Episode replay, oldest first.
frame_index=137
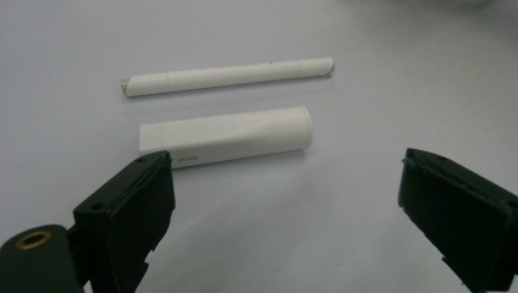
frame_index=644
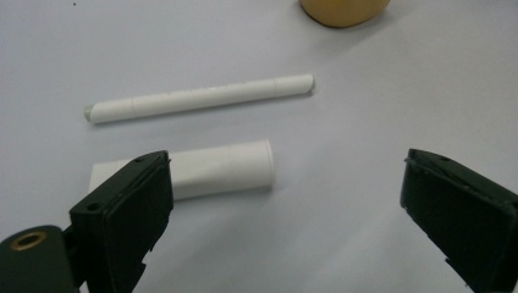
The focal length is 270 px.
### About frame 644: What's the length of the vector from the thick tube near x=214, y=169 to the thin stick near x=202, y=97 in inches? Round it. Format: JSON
{"answer_in": 2}

